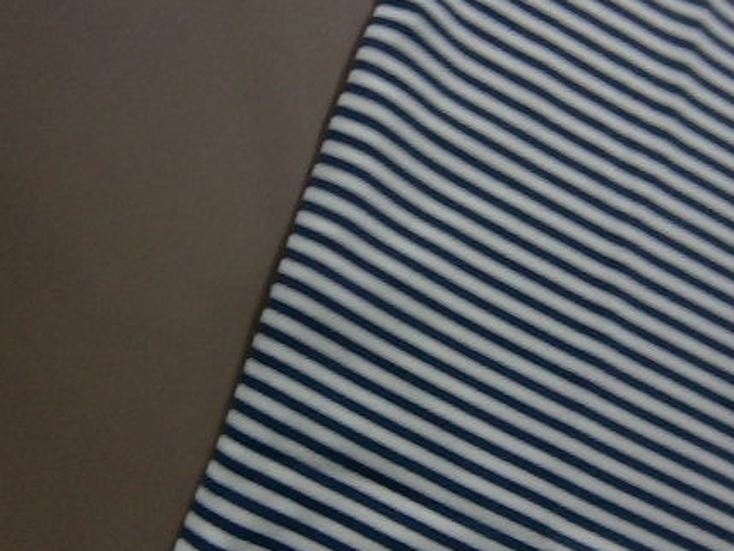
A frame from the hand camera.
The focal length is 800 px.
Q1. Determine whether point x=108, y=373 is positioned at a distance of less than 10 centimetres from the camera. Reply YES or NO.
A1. NO

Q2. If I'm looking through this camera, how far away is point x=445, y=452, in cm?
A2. It's roughly 22.0 centimetres from the lens.

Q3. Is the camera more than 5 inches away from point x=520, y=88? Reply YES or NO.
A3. YES

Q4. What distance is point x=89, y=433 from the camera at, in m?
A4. 0.189 metres or so.

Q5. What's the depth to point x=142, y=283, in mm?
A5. 192 millimetres.

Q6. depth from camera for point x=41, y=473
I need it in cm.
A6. Maybe 18.6 centimetres.

